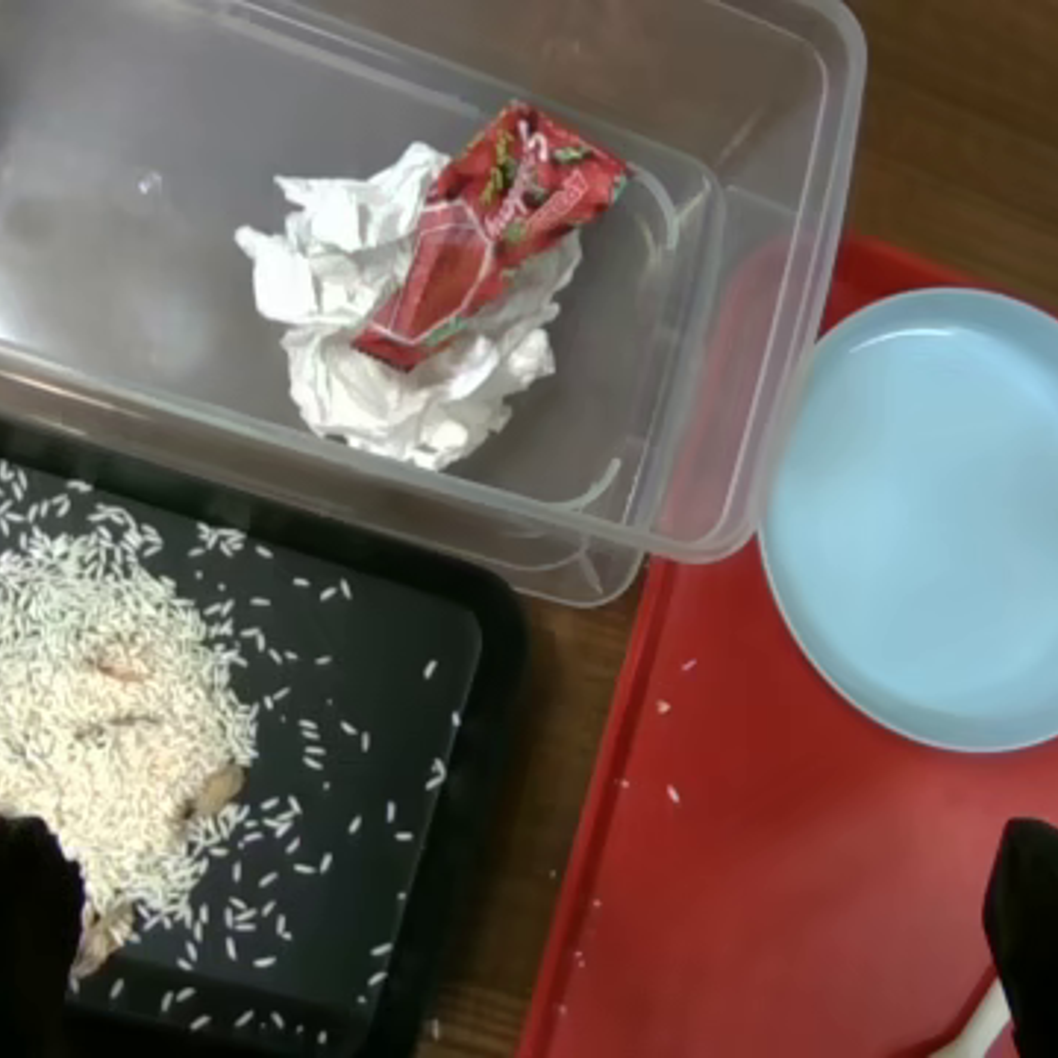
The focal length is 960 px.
[request] Would a 9.6 cm slot accommodate the red wrapper at (527, 186) widthwise? Return a boolean.
[reply] True
